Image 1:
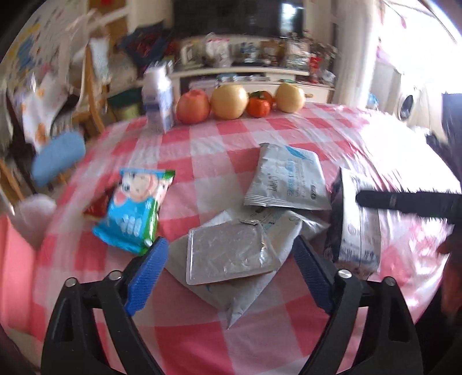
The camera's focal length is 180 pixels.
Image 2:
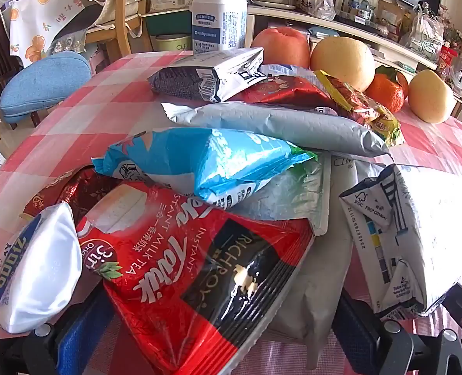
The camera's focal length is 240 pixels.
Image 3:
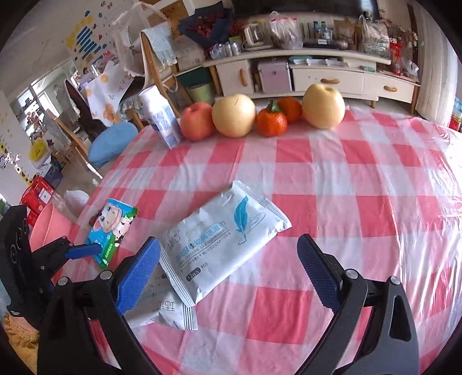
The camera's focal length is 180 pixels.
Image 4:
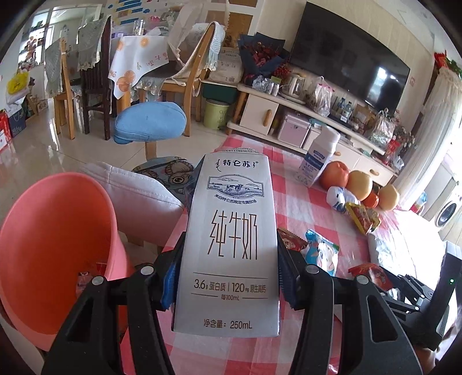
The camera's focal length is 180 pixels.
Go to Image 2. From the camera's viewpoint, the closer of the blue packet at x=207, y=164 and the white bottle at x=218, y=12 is the blue packet.
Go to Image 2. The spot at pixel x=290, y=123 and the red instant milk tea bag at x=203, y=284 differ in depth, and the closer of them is the red instant milk tea bag at x=203, y=284.
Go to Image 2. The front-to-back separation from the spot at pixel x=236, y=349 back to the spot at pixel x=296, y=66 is 6.6 inches.
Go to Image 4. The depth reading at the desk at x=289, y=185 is 14.2 inches.
